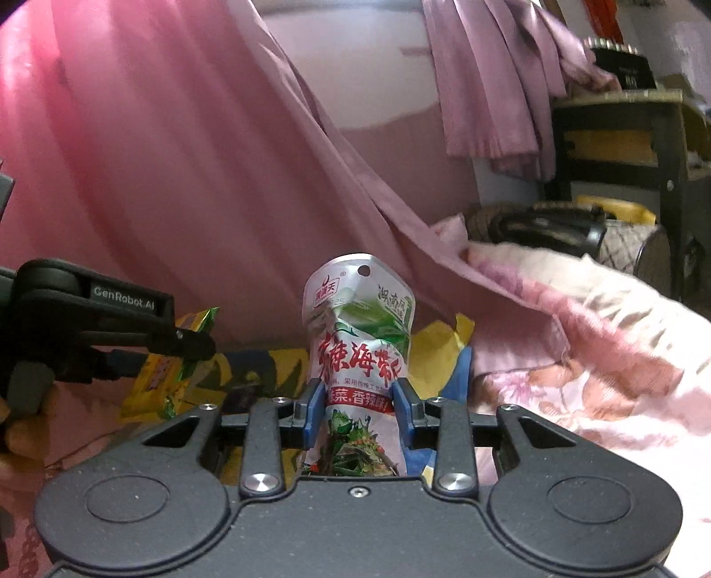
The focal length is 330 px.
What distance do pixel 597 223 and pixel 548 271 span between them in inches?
6.21

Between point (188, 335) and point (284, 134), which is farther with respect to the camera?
point (284, 134)

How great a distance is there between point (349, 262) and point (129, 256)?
38.2 cm

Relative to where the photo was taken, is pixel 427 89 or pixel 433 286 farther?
pixel 427 89

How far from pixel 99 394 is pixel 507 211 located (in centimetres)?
73.1

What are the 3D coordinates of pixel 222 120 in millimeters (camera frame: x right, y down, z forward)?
(-165, -226, 333)

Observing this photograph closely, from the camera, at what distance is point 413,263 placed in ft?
1.188

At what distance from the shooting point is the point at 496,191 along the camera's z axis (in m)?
0.633

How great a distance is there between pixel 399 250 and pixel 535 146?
362 mm

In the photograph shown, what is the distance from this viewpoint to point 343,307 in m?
0.154

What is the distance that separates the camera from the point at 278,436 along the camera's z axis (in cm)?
7.5

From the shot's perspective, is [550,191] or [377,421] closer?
[377,421]

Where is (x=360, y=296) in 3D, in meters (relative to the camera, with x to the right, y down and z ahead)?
(0.001, -0.005, 0.158)

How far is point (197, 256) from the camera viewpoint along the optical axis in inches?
13.97

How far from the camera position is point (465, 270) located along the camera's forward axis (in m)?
0.332

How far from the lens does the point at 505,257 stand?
14.41 inches

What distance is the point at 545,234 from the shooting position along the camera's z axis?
1.338 feet

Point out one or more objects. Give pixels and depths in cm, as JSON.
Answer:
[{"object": "white seaweed snack pouch", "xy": [360, 347], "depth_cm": 14.4}, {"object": "yellow packet", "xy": [165, 378], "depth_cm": 18.5}, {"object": "pink floral bedcover", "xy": [578, 356], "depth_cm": 24.7}]
